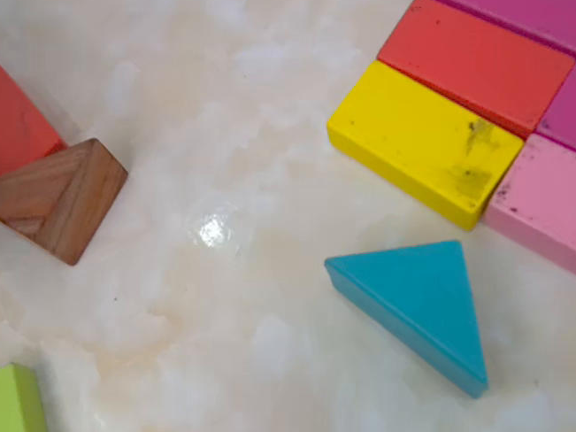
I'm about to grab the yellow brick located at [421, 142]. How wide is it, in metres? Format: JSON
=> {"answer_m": 0.032}
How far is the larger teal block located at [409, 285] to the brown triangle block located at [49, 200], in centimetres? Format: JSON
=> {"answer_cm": 12.9}
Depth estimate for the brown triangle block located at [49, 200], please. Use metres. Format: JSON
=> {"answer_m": 0.216}
